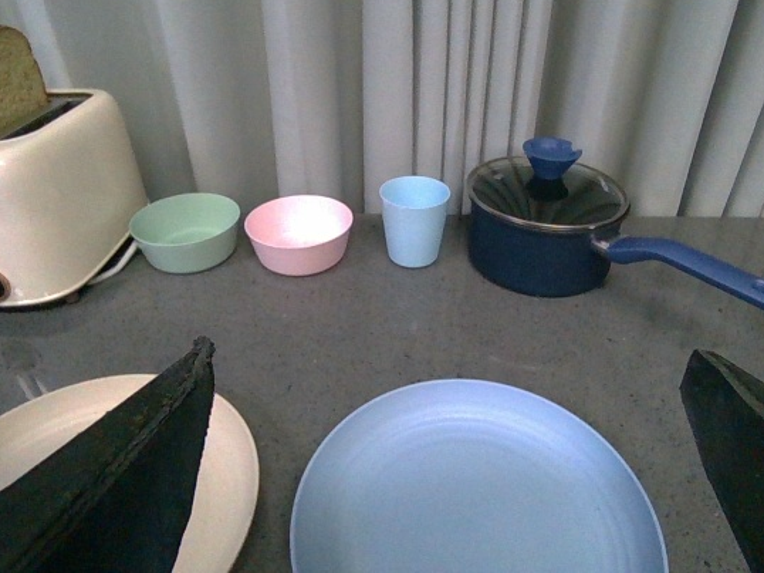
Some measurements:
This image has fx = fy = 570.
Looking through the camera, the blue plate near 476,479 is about 38.7 cm away.
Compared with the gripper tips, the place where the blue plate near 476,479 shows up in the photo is lower.
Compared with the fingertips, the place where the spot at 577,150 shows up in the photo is higher.
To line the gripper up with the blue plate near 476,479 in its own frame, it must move 26.7 cm down.
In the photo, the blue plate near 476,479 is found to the right of the gripper.
